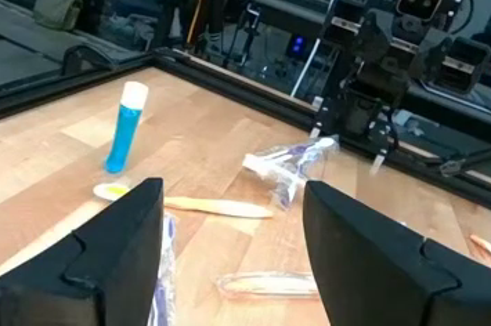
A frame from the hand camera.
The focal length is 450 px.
**Please find the distance between the bottle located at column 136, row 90 and the gripper's fingertips. Answer in cm. Answer in JSON.**
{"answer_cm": 32.9}

